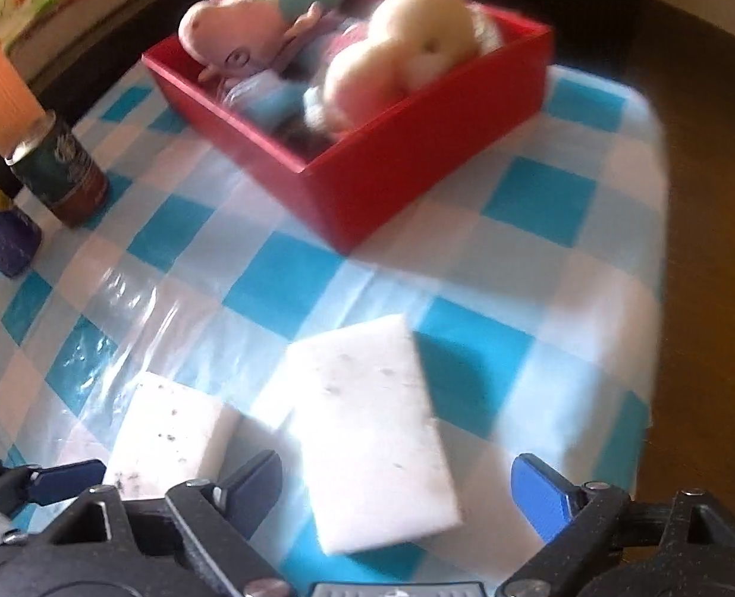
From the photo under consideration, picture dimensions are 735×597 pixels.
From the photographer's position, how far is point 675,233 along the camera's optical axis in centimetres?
50.3

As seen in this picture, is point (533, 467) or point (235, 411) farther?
point (235, 411)

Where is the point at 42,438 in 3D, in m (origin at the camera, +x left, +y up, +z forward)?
(0.228, -0.086, 0.235)

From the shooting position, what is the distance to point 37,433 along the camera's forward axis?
0.237 m

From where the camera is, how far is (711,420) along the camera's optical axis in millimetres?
384

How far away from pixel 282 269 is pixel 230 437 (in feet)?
0.324

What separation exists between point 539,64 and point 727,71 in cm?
90.6

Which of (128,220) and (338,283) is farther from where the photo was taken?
(128,220)

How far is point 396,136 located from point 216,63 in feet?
0.631

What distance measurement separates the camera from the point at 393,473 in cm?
16.6

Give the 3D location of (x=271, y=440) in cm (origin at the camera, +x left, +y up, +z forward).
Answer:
(4.7, -6.8, 20.4)

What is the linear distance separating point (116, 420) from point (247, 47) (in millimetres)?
282

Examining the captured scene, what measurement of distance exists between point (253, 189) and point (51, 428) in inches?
8.47

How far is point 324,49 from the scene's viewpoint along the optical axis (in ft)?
1.002

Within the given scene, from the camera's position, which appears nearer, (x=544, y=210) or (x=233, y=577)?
(x=233, y=577)

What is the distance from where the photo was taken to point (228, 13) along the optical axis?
272 millimetres

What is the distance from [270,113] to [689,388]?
510 millimetres

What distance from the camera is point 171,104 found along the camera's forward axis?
1.186 feet

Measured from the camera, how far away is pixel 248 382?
0.728ft

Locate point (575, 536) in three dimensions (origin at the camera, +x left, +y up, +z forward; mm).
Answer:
(-37, -42, 64)

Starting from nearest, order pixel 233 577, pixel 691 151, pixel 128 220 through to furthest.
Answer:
1. pixel 233 577
2. pixel 128 220
3. pixel 691 151

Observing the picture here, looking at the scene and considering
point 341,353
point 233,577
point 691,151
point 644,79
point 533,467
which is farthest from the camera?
point 644,79

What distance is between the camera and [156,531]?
0.076m
